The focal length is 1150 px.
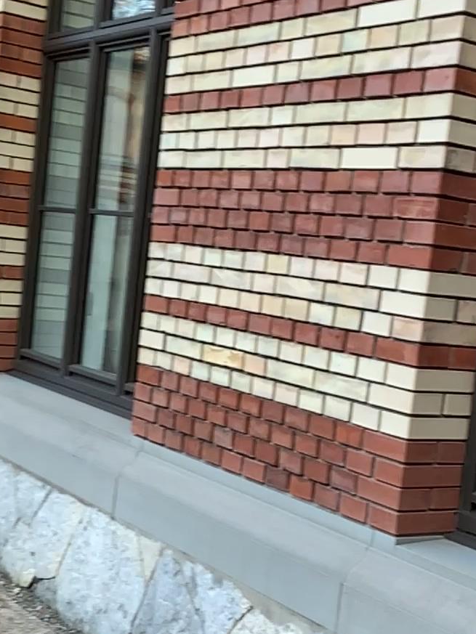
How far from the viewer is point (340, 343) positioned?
3.59 metres

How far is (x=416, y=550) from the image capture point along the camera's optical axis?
3292 millimetres

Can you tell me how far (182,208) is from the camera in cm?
432

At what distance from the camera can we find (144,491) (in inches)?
168

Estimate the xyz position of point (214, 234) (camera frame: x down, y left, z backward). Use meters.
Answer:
(-0.29, 0.08, -4.15)

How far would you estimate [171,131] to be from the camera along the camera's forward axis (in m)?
4.41

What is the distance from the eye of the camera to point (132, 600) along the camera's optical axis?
4.30 metres

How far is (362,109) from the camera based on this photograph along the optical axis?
3.54 m

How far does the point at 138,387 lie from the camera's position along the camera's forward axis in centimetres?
447

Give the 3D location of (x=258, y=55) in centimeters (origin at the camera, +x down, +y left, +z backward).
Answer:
(-90, -7, -398)

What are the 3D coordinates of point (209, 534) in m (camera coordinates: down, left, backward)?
(0.74, 0.10, -3.92)

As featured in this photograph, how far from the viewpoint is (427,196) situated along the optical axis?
333cm
